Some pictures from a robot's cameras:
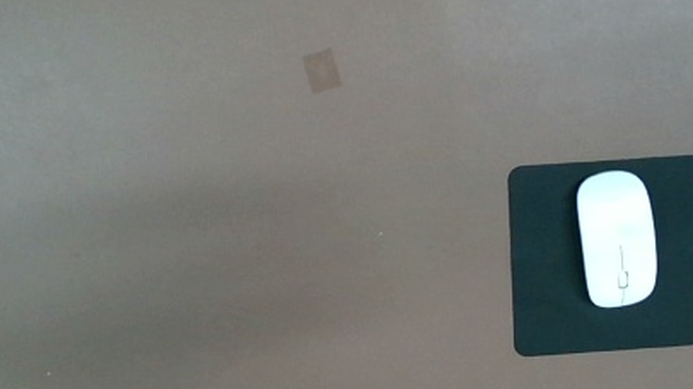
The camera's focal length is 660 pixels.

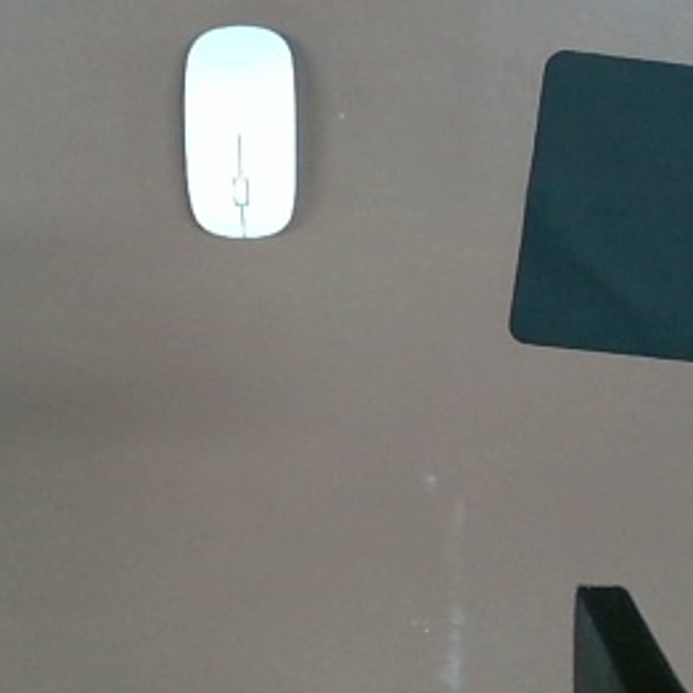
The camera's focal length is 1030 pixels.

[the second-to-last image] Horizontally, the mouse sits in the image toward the right.
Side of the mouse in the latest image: left.
